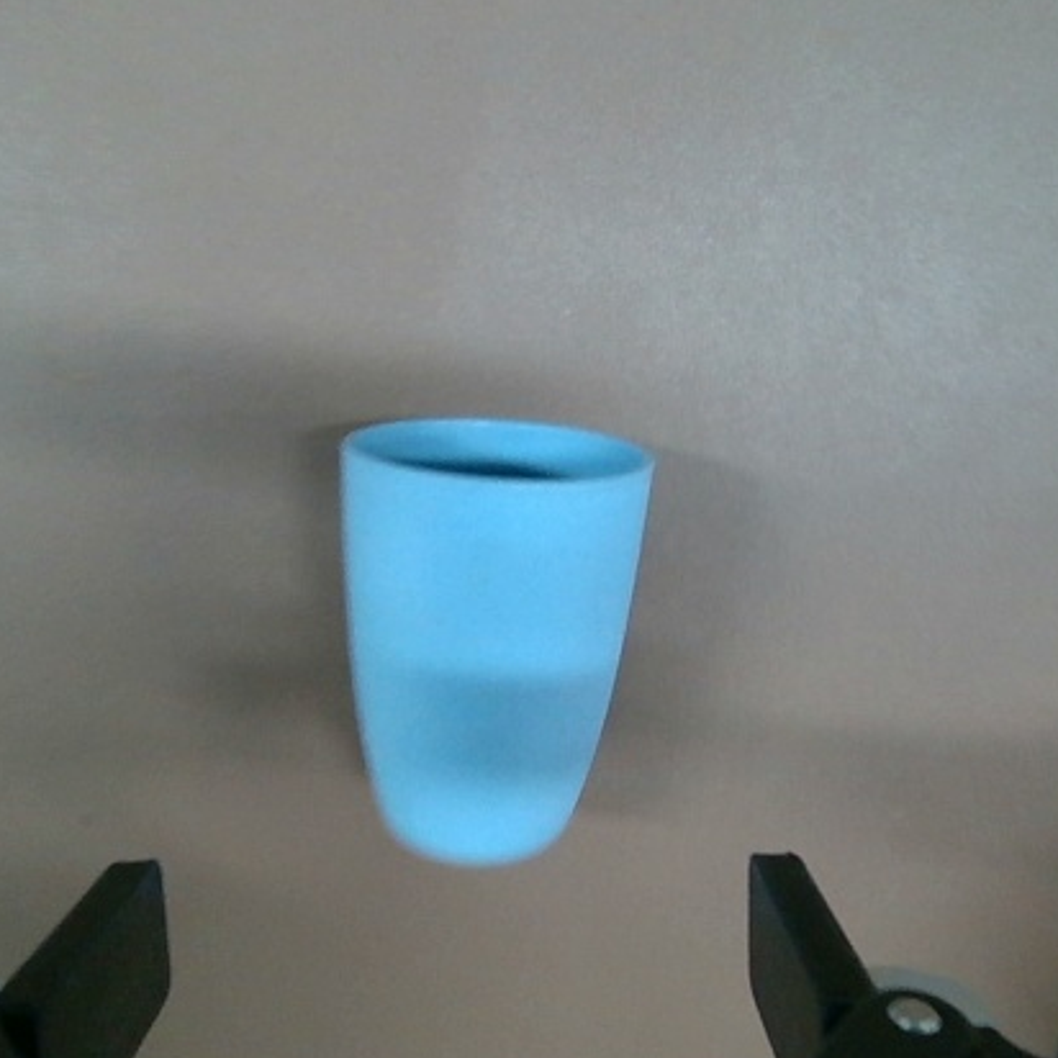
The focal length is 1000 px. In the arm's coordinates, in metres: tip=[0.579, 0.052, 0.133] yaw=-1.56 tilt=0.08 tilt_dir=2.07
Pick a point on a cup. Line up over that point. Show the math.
Cup: pixel (489, 668)
Going straight down, the gripper lands at: (500, 713)
Offset right in the picture ~ -0.002 m
Offset up in the picture ~ 0.011 m
Picture right, in the arm's axes = (cos(yaw), sin(yaw)) = (cos(-1.56), sin(-1.56)) = (0.011, -1.000)
Picture up, in the arm's axes = (-sin(yaw), cos(yaw)) = (1.000, 0.011)
Move = offset right * picture right + offset up * picture up = -0.002 * (0.011, -1.000) + 0.011 * (1.000, 0.011) = (0.011, 0.002) m
Target = tip + move = (0.579, 0.052) + (0.011, 0.002) = (0.590, 0.054) m
Distance to move = sqrt(0.011**2 + 0.002**2) = 0.011 m
Lined up to begin with (within 0.02 m)? 0.011 < 0.02, so yes
